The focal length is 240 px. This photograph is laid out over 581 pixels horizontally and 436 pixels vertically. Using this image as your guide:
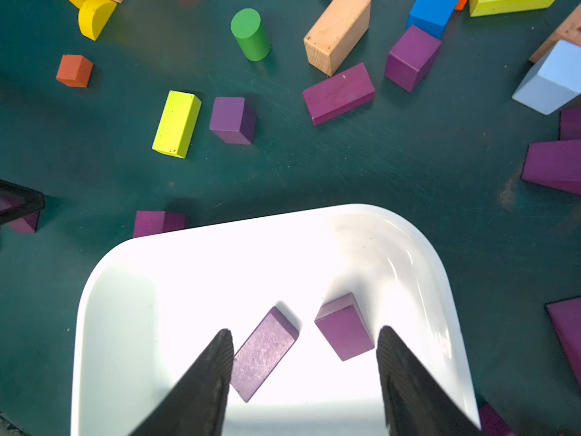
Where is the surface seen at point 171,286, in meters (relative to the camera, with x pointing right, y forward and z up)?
(-0.111, 0.238, -0.060)

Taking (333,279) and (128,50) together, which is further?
(128,50)

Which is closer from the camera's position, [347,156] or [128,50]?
[347,156]

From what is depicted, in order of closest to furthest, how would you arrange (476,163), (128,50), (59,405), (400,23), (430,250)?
(430,250) → (476,163) → (400,23) → (59,405) → (128,50)

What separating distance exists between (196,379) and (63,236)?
0.295m

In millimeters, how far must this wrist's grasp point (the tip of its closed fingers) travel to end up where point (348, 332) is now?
92

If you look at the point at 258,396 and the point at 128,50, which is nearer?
the point at 258,396

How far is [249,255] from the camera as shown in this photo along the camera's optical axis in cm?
22.4

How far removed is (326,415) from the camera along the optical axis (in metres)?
0.196

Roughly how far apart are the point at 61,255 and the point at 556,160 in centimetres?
45.6

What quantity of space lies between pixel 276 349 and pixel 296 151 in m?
0.160

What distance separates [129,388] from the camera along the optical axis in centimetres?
20.7

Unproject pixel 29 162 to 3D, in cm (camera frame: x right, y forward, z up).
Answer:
(-30.9, 29.9, 6.2)

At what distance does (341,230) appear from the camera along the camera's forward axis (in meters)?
0.189

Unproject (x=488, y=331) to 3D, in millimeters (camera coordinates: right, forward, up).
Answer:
(147, 179, -78)

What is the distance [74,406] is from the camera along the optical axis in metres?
0.174

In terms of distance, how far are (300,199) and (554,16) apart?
10.26 inches

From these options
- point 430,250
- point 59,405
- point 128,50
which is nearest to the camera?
point 430,250

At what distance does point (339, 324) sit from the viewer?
17.4 cm

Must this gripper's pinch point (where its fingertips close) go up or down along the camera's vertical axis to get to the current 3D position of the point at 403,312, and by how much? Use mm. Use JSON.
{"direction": "down", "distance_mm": 22}

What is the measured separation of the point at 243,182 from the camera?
0.775 ft

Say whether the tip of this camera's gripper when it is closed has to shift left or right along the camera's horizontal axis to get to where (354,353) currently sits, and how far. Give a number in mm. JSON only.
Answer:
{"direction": "right", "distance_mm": 44}

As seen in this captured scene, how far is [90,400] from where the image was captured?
0.180 metres

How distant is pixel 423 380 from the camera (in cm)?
7.1

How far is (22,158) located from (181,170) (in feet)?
0.711

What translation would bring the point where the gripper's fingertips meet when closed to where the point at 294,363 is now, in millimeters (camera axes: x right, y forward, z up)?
(0, 109, -65)

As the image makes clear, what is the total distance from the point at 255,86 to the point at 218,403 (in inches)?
9.60
